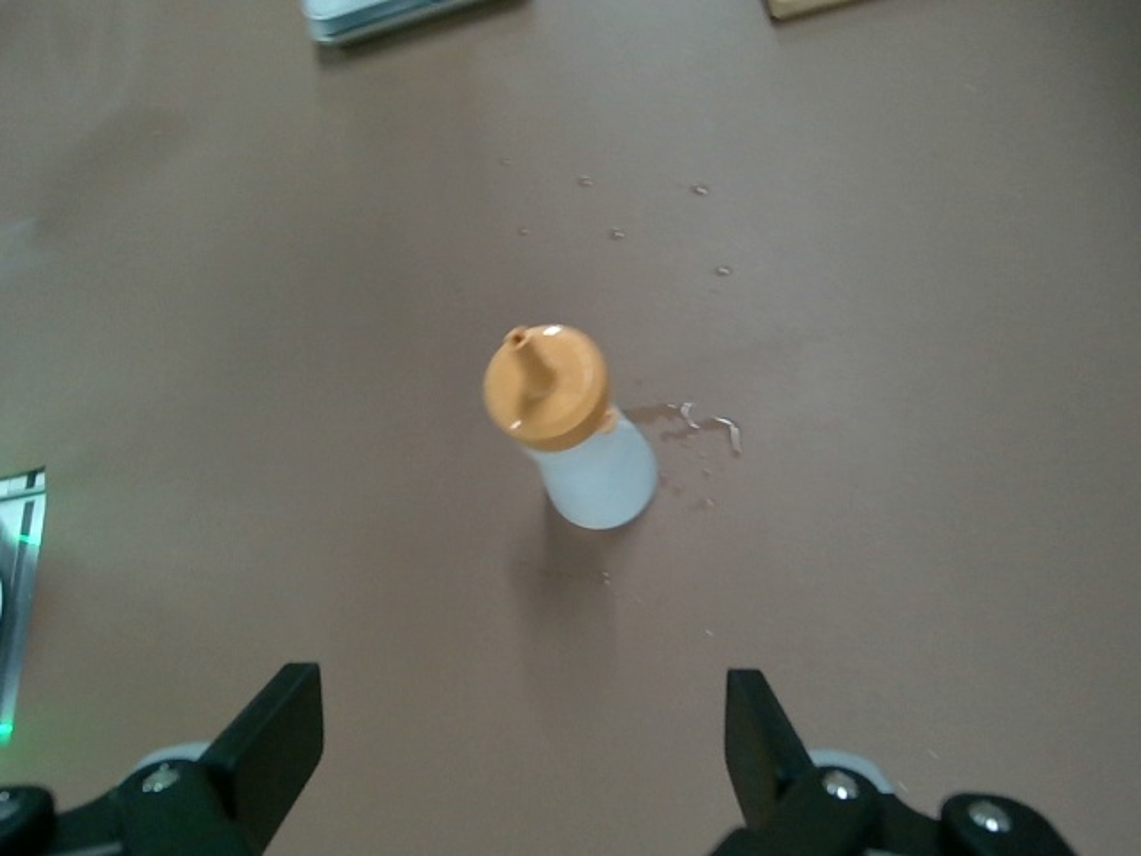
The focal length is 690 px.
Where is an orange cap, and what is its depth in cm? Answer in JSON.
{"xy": [544, 382], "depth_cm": 27.2}
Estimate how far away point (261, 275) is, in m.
0.550
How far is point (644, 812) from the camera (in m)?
0.374
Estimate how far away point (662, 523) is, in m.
0.424
